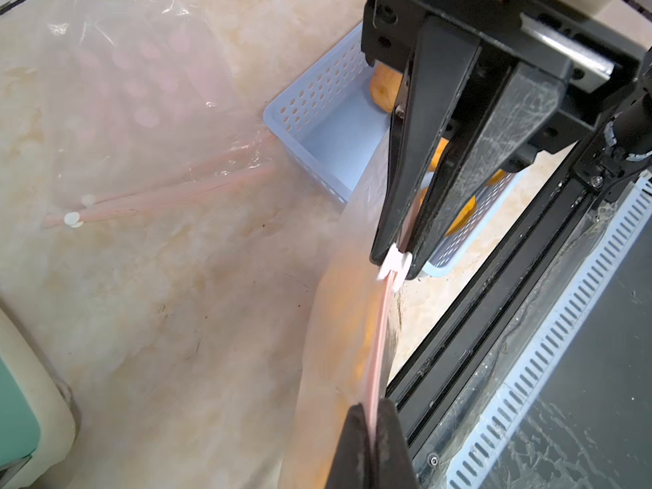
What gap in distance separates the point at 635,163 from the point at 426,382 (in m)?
0.40

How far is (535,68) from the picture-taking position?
103 millimetres

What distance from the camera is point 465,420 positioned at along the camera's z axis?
348mm

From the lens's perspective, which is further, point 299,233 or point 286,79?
point 286,79

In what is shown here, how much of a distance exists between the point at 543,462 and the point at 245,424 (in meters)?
0.33

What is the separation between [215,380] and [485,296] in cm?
32.4

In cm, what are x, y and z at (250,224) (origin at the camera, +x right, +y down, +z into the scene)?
(-9.0, -2.4, 41.9)

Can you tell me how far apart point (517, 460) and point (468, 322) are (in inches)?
5.66

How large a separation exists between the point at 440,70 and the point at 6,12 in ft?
2.21

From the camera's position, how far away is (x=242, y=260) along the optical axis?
1.337 feet

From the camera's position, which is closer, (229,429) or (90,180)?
(229,429)

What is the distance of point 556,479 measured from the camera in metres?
0.33

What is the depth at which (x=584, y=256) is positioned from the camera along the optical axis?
38.4cm

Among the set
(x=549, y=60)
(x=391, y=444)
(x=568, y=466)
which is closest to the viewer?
(x=391, y=444)

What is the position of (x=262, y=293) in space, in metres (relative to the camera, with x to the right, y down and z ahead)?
(-0.072, 0.053, 0.397)

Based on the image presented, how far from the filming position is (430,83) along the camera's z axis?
0.11 m

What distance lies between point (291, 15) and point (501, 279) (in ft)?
1.52

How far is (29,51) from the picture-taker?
0.49m

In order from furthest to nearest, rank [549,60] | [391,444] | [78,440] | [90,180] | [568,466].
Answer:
[90,180], [78,440], [568,466], [549,60], [391,444]

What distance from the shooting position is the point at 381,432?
0.261 ft

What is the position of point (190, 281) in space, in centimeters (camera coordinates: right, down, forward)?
(-15.4, 4.0, 40.4)

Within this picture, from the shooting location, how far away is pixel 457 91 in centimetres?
10.7
